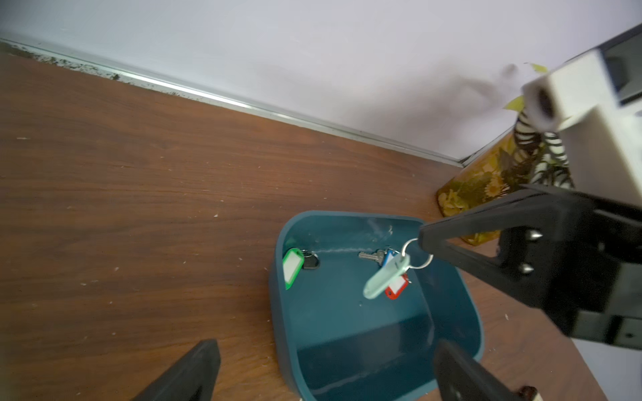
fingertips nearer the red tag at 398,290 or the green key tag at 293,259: green key tag
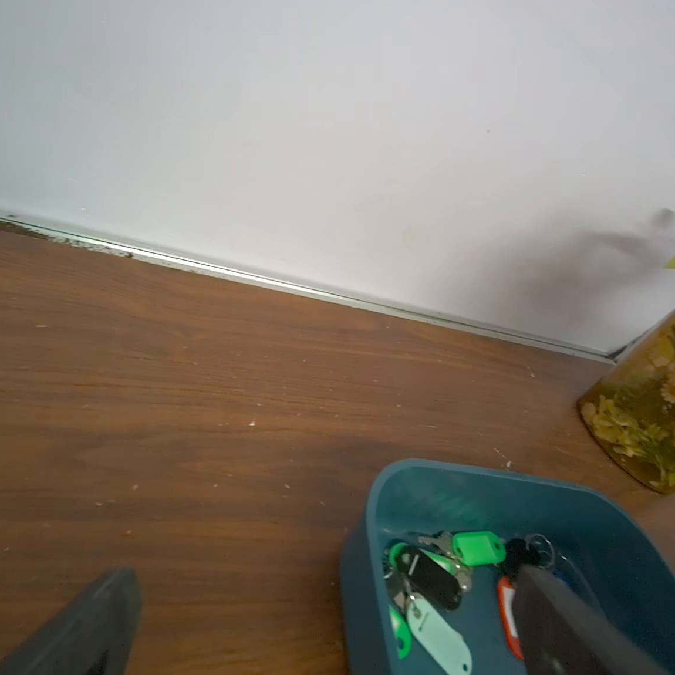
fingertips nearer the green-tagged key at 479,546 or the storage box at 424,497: storage box
